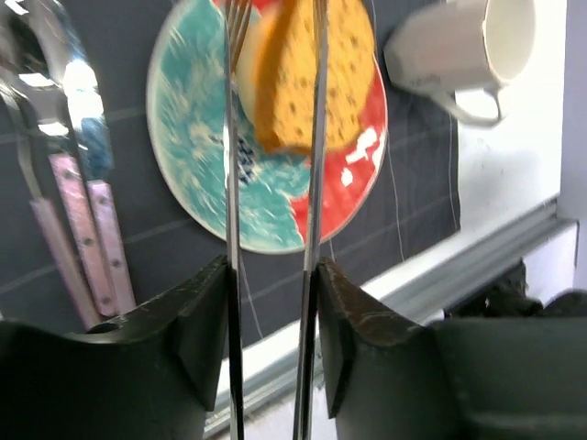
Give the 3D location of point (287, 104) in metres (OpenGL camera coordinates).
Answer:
(0.001, 0.077, -0.234)

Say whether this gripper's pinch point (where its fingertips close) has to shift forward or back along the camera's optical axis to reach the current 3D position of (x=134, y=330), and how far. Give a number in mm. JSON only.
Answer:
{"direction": "back", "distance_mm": 77}

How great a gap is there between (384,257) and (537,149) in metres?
0.35

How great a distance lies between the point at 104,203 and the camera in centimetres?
24.6

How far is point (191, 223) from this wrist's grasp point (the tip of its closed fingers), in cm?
15.3

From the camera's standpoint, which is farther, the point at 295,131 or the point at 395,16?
the point at 395,16

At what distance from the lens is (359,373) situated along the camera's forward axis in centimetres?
6.1

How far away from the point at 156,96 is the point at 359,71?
14.4cm

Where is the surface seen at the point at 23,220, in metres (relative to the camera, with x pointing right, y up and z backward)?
(-0.166, 0.002, -0.224)

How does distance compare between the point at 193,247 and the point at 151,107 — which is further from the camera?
the point at 193,247

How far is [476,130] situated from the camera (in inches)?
18.21

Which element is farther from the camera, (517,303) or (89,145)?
(517,303)

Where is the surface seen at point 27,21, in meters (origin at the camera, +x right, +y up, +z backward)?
(-0.143, 0.112, -0.198)

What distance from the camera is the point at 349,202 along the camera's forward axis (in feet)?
1.12

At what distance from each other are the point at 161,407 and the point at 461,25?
326 millimetres

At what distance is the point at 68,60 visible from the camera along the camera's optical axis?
219mm

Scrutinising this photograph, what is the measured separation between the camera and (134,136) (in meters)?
0.25

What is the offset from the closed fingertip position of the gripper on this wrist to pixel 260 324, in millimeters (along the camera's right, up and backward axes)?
(-19, -78, -186)

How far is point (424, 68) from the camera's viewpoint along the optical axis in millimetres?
321

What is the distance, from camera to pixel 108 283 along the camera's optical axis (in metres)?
0.26

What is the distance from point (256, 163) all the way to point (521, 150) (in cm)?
44.7

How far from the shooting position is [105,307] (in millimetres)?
256

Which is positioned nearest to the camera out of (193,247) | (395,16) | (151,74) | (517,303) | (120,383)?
(120,383)

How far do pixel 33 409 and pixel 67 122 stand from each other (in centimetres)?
23.4

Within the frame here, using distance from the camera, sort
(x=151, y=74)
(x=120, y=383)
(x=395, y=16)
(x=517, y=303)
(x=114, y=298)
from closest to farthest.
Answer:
1. (x=120, y=383)
2. (x=151, y=74)
3. (x=114, y=298)
4. (x=395, y=16)
5. (x=517, y=303)

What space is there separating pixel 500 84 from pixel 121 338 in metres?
0.34

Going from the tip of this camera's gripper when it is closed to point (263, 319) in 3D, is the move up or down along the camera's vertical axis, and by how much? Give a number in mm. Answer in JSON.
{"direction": "down", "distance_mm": 73}
